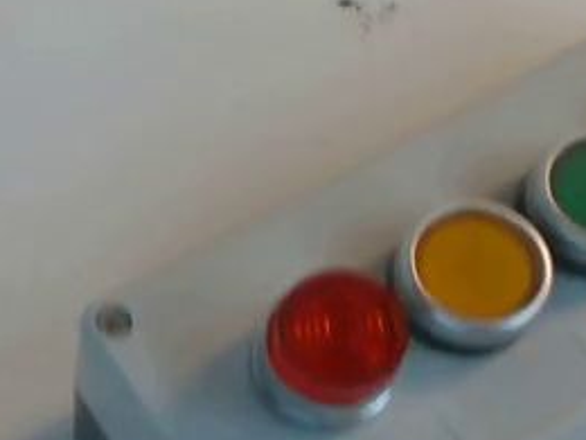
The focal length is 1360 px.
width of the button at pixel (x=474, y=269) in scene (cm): 3
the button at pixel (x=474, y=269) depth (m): 0.26
